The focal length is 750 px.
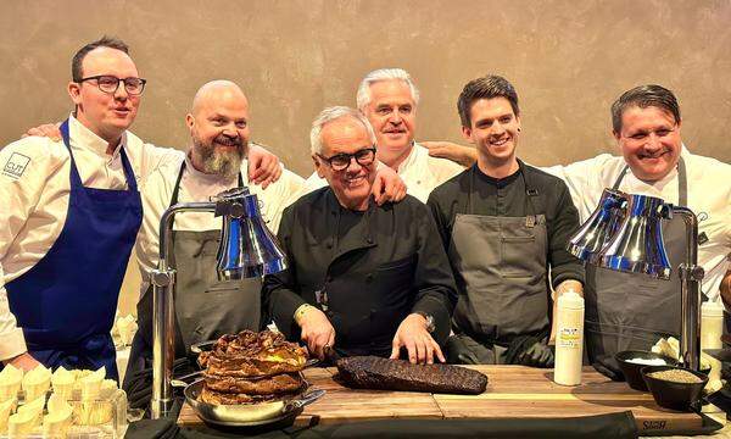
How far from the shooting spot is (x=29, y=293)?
9.86 ft

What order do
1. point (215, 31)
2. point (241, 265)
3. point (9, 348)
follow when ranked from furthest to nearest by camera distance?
1. point (215, 31)
2. point (9, 348)
3. point (241, 265)

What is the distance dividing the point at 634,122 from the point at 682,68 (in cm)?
193

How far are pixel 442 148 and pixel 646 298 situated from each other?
1.48 metres

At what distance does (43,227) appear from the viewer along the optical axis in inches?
118

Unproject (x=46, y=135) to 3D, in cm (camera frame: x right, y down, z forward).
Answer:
(-131, -34, 307)

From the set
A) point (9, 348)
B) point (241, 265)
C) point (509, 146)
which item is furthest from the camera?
point (509, 146)

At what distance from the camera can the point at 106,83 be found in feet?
10.3

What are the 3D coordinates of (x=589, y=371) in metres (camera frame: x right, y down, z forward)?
(0.73, 0.49, 2.44)

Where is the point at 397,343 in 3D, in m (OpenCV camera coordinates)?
(0.11, 0.41, 2.49)

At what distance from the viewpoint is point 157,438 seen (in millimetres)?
1875

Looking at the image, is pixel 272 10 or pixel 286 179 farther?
pixel 272 10

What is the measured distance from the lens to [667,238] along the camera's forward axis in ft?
9.66

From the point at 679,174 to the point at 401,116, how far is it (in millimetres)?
1290

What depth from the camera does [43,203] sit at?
2.98 meters

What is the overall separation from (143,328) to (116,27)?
231cm

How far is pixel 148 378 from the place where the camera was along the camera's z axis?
235 cm

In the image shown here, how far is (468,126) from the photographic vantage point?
3.26 meters

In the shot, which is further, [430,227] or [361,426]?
[430,227]

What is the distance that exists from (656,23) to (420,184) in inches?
82.5

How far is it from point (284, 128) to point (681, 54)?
2546 mm

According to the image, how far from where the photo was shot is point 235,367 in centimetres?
194

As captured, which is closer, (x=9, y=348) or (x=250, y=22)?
(x=9, y=348)
